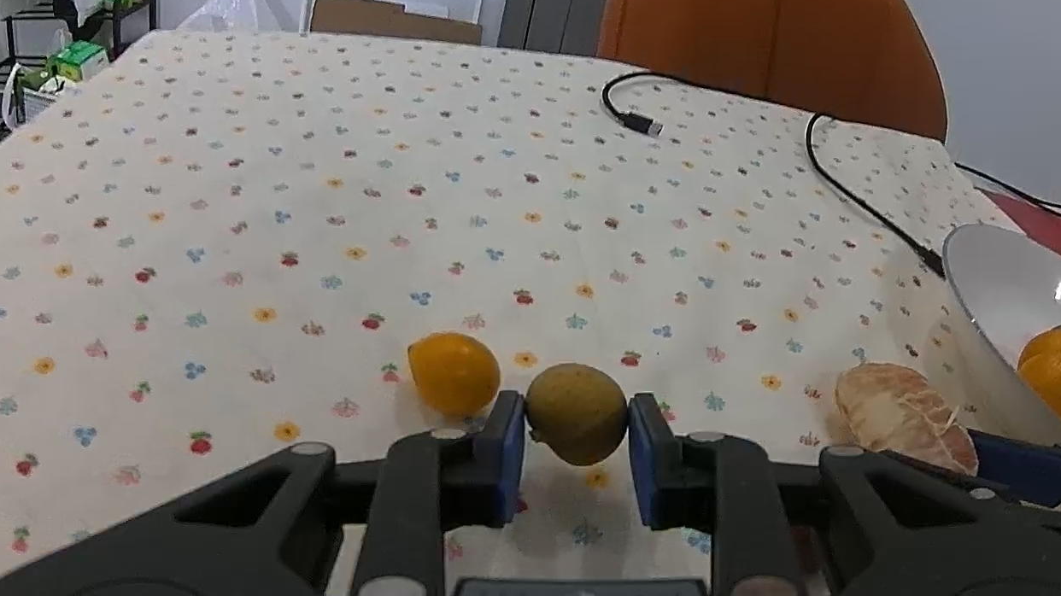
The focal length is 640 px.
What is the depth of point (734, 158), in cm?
37.7
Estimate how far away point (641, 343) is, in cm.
22.0
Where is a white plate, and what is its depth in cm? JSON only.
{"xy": [1015, 286], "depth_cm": 29.8}
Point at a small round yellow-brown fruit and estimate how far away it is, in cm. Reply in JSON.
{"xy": [574, 406], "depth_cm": 13.7}
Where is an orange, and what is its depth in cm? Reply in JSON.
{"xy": [455, 375], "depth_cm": 16.7}
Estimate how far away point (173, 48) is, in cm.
34.9
